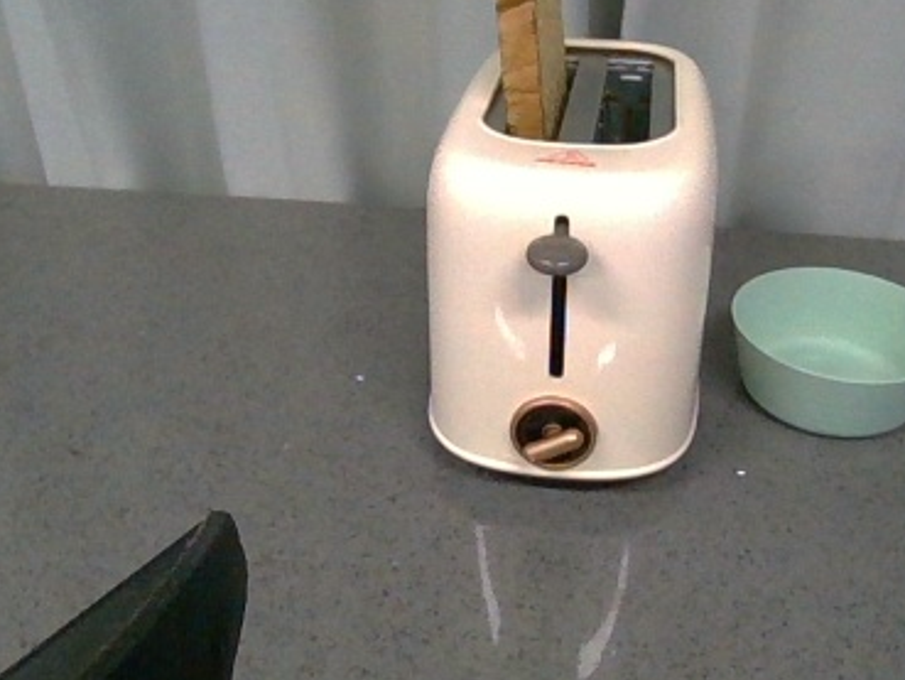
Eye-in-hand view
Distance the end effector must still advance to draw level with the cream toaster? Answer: 275 millimetres in the pointing direction.
